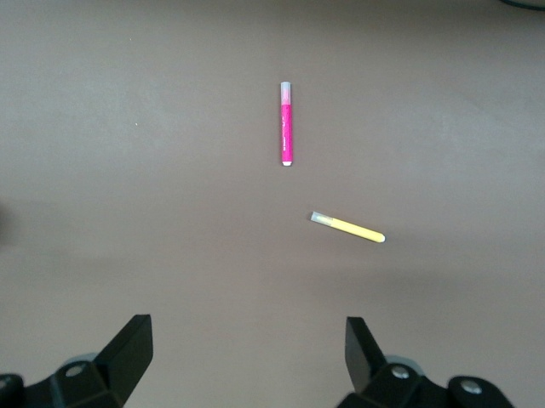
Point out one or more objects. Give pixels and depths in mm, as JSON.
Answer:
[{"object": "magenta pen", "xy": [286, 123], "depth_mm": 532}]

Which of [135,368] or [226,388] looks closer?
[135,368]

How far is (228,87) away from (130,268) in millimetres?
346

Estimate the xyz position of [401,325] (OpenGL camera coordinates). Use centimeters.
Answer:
(22.8, -21.6, -59.0)

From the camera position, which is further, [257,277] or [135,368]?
[257,277]

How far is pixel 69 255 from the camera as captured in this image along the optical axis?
1.832 ft

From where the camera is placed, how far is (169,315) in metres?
0.577

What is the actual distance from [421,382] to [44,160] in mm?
621

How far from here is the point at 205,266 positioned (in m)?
0.567

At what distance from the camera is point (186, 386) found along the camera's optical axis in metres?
0.595

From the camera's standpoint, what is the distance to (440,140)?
0.550 meters

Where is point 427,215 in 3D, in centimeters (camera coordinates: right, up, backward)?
(26.4, -1.8, -56.6)

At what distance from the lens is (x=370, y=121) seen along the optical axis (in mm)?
542

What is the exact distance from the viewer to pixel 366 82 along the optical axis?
0.534 meters

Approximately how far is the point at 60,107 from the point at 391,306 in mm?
651

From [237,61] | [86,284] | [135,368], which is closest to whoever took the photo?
[135,368]

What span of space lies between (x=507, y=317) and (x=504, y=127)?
0.342 m

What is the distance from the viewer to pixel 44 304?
568 mm
